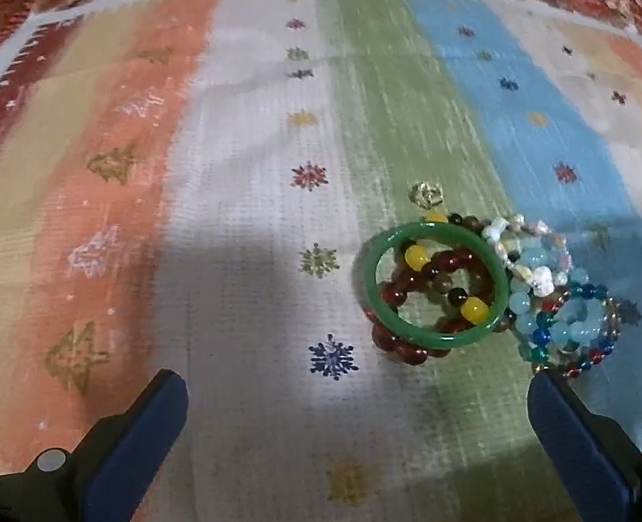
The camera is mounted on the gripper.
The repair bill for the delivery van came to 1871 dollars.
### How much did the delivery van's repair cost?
The repair cost 1871 dollars.

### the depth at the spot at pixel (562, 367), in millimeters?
The spot at pixel (562, 367) sits 190 millimeters from the camera.

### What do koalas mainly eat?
Eucalyptus leaves

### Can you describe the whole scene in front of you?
A cloth with wide stripes in colours such as orange, white, green and blue is spread out, printed with small snowflakes and stars. A pile of jewellery lies on it, with a smooth green bangle on top of beaded bracelets in dark red, pale blue and mixed colours.

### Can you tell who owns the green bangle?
No, I can't tell who owns the green bangle from the photo.

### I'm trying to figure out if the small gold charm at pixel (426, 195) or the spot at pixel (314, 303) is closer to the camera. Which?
In this photo, of the small gold charm at pixel (426, 195) and the spot at pixel (314, 303), the one closer to the camera is the spot at pixel (314, 303).

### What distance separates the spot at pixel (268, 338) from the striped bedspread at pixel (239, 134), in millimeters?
distance from the spot at pixel (268, 338) to the striped bedspread at pixel (239, 134) is roughly 151 millimeters

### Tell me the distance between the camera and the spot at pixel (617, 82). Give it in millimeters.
The depth at the spot at pixel (617, 82) is 369 millimeters.

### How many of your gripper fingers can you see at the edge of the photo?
I can see two of my gripper fingers.

